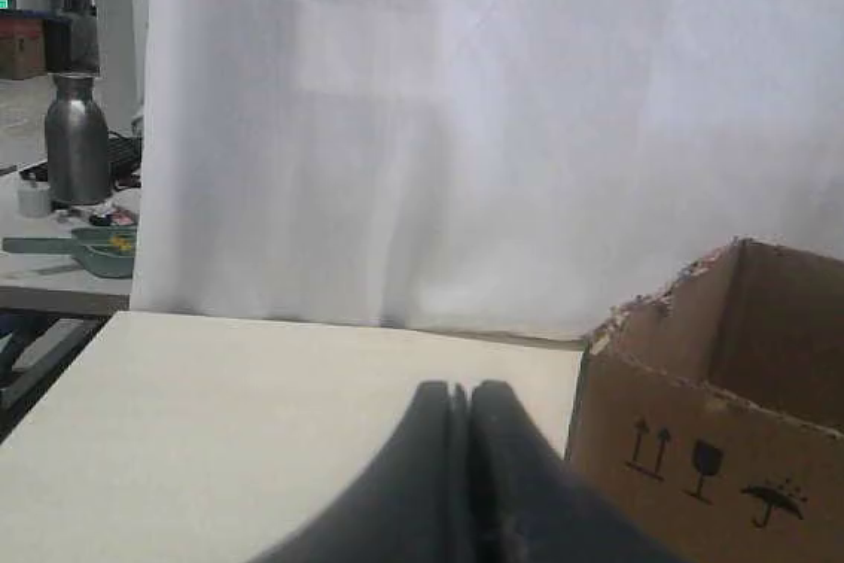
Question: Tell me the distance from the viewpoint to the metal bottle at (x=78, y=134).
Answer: 891mm

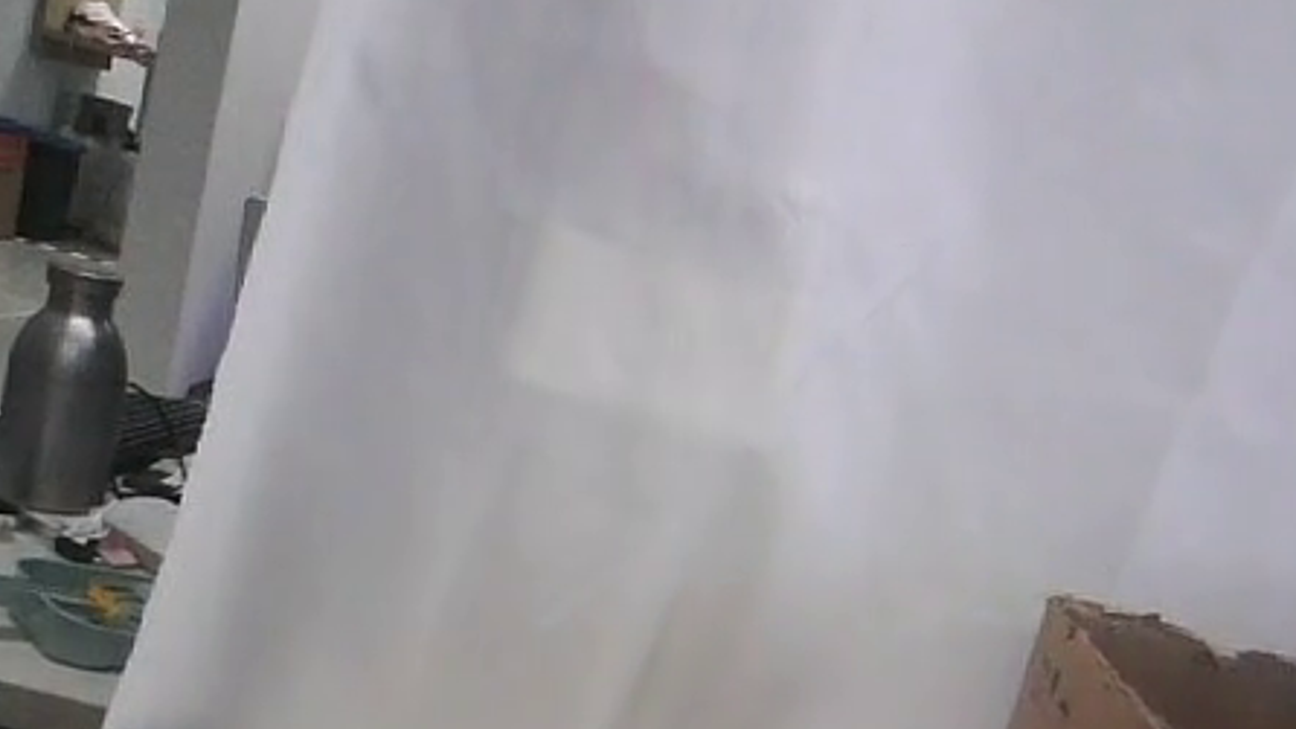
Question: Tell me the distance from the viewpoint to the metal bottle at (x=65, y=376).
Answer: 912mm

